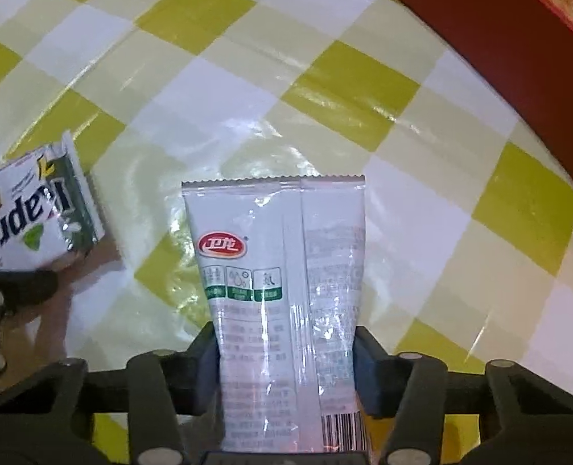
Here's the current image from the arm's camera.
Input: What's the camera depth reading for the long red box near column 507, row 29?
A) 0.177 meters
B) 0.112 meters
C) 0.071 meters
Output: A)
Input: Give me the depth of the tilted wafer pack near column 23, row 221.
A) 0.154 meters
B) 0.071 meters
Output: A)
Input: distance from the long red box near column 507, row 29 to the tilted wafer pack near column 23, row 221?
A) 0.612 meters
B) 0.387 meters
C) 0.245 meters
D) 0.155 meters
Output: C)
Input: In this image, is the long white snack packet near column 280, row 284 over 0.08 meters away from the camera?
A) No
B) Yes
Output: B)
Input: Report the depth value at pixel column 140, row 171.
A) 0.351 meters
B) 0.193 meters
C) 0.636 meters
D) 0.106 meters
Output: B)
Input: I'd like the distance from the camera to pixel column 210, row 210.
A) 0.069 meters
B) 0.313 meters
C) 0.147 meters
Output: C)
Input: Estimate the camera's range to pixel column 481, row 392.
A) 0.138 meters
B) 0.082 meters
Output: B)
